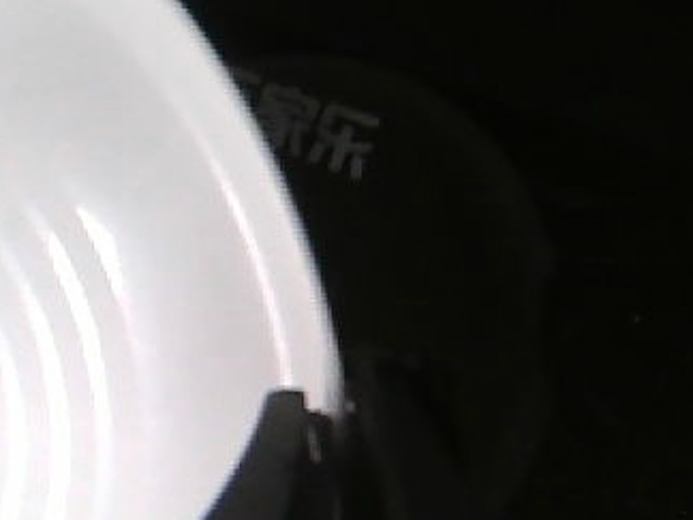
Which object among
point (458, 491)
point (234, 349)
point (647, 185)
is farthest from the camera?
point (647, 185)

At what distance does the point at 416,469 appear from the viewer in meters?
0.09

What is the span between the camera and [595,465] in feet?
0.73

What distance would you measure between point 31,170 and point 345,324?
4.53 inches

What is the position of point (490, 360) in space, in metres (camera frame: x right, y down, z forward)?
(0.031, 0.021, 0.229)

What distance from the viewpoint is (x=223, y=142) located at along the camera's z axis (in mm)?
122

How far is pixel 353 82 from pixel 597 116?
0.05m

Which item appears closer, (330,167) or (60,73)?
(60,73)

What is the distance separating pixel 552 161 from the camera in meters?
0.22

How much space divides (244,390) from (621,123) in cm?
12.6

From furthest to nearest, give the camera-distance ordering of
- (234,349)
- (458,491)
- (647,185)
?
1. (647,185)
2. (234,349)
3. (458,491)

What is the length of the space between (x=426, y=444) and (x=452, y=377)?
0.14m

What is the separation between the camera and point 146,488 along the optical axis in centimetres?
13.0

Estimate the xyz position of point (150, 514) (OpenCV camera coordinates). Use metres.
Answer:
(-0.024, 0.031, 0.130)

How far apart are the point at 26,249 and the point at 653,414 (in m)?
0.14

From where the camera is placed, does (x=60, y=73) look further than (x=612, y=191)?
No

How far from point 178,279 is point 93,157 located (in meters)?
0.02

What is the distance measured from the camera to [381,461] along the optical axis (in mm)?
88

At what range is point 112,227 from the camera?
0.426ft

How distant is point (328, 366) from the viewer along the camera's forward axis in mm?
114

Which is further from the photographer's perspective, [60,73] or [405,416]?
[60,73]

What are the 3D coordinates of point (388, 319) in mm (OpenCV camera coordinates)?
(9, 13, 234)

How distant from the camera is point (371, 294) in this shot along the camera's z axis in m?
0.23
